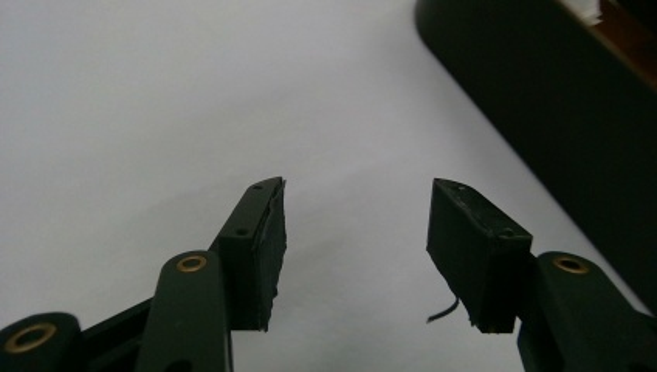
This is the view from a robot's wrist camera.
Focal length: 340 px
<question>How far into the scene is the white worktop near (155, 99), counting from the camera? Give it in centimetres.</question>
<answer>16.6 cm.</answer>
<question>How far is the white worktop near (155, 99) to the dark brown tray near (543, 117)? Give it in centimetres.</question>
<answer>The distance is about 17.9 cm.</answer>
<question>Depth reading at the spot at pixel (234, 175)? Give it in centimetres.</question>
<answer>15.3 cm from the camera.</answer>
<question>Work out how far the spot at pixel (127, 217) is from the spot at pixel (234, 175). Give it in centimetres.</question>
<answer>Straight line: 4.8 cm.</answer>
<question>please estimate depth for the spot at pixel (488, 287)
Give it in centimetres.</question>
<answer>It's about 7.0 cm away.</answer>
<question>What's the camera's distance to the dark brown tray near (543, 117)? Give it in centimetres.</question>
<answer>The depth is 14.1 cm.</answer>
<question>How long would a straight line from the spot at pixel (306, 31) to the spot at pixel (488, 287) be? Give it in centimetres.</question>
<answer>That's roughly 16.6 cm.</answer>
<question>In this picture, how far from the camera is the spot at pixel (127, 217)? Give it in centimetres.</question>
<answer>Estimated at 14.4 cm.</answer>
